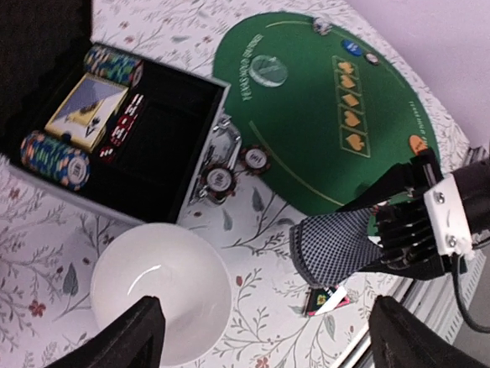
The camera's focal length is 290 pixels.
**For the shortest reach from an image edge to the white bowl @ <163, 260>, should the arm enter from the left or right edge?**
Left

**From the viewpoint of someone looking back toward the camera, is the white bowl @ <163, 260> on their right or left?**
Right

